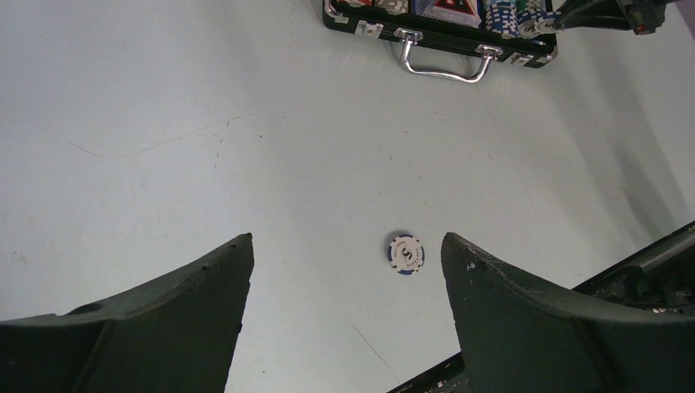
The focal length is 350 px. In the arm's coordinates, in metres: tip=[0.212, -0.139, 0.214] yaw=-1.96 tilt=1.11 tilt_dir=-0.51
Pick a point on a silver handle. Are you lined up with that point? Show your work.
Silver handle: pixel (409, 36)
Where the gripper would land if lowered straight down: (299, 263)
Error right in the picture ≈ 0.111 m
Error up in the picture ≈ 0.250 m
Picture right, in the arm's axes = (cos(yaw), sin(yaw)) = (cos(-1.96), sin(-1.96)) = (-0.379, -0.925)
Picture up, in the arm's axes = (-sin(yaw), cos(yaw)) = (0.925, -0.379)
Move = error right × picture right + error up × picture up = 0.111 × (-0.379, -0.925) + 0.250 × (0.925, -0.379) = (0.189, -0.197) m
New position = tip + move = (0.212, -0.139) + (0.189, -0.197) = (0.401, -0.336) m
Distance to move = √(0.189² + (-0.197)²) = 0.273 m
Lined up (within 0.02 m)? 0.273 ≥ 0.02, so no
